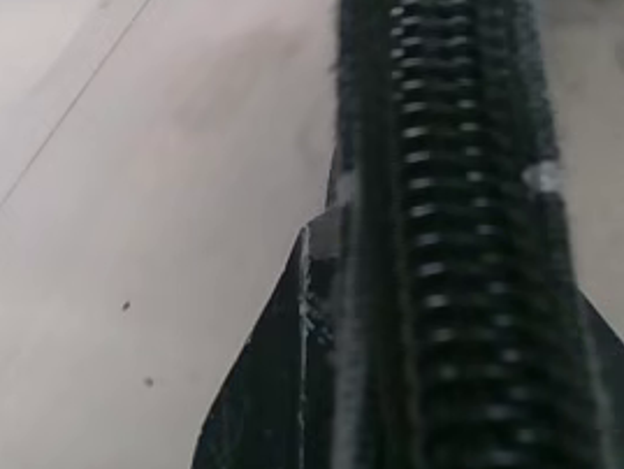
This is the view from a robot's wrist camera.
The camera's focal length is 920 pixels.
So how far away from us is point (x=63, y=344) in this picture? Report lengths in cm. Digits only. 20.0
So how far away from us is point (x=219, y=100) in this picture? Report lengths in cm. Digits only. 23.0
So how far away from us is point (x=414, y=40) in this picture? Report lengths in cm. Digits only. 6.0
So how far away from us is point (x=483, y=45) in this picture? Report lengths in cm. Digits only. 6.0
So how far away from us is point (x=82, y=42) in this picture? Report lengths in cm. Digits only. 27.7
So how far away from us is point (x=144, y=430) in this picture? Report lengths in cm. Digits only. 17.6
